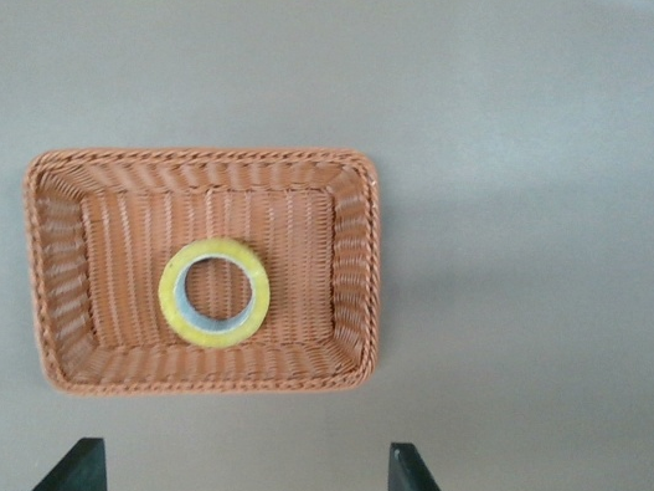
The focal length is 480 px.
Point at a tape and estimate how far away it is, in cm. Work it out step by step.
Position in the image: (205, 331)
Edges: (159, 292), (269, 292)
Size in pixels = 269 - 159 = 110 px
Actual size ≈ 11.4 cm
Distance = focal length · actual size / size in pixels = 480 · 11.4 / 110 = 49.7 cm
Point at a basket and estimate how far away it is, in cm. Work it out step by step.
Position in the image: (111, 211)
Edges: (31, 273), (379, 267)
Size in pixels = √((379 - 31)² + (273 - 267)²) = 348 px
Actual size ≈ 34.4 cm
Distance = focal length · actual size / size in pixels = 480 · 34.4 / 348 = 47.4 cm
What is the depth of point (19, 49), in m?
0.491
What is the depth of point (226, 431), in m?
0.570
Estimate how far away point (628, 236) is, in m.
0.560
